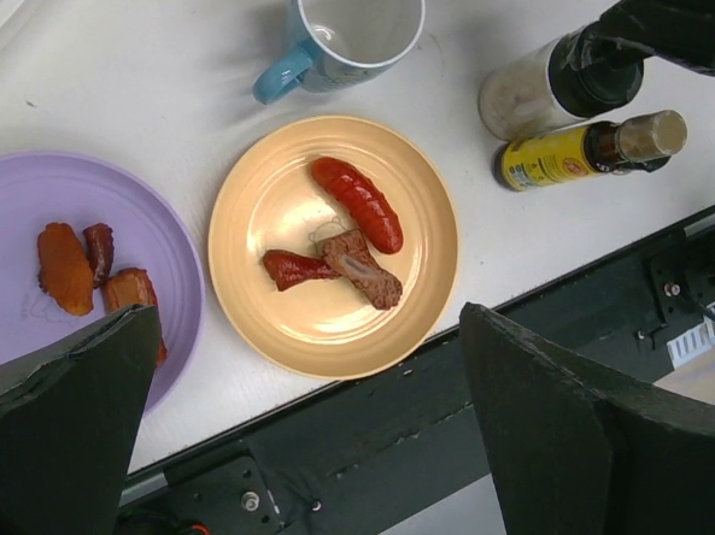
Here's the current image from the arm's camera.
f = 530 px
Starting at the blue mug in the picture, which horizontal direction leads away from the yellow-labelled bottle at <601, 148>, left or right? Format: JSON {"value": "left"}
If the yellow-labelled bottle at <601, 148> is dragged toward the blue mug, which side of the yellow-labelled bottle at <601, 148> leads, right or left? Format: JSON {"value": "left"}
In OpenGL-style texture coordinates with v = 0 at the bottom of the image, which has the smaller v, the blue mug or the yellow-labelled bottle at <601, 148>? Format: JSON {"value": "the yellow-labelled bottle"}
